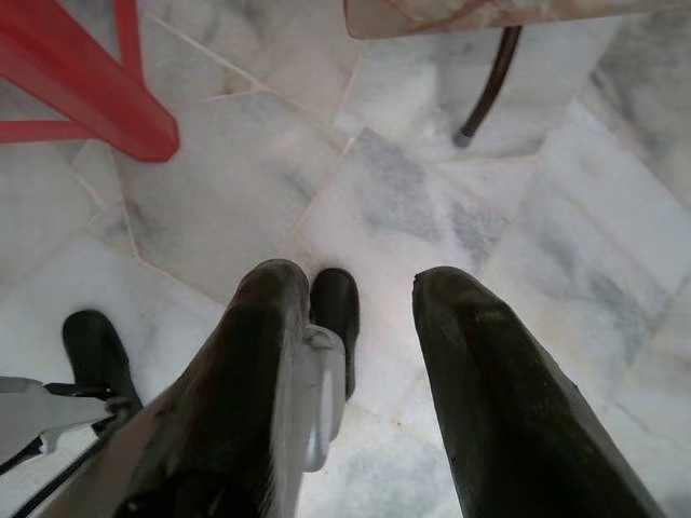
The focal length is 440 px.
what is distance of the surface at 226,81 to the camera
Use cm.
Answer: 64.7
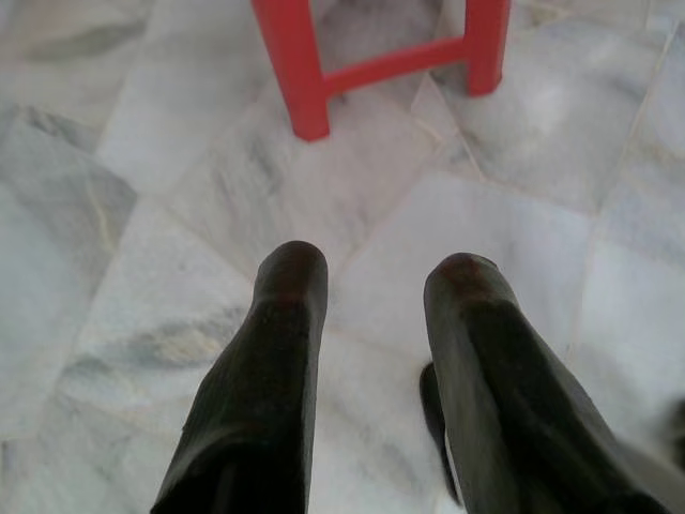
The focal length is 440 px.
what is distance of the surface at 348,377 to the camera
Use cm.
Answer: 64.5
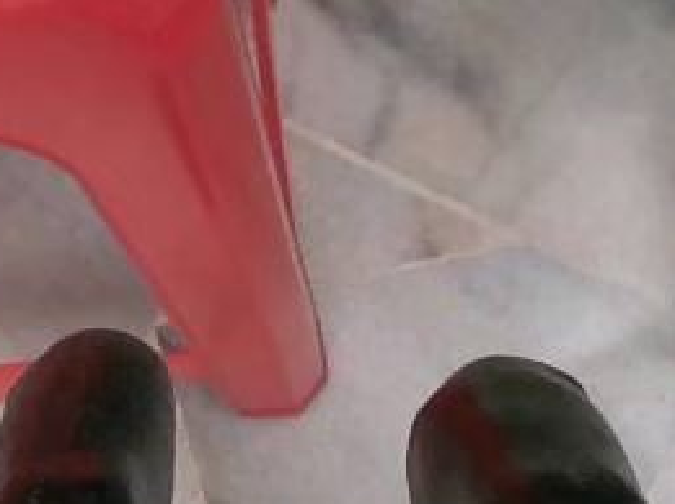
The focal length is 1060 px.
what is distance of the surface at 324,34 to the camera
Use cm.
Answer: 75.2
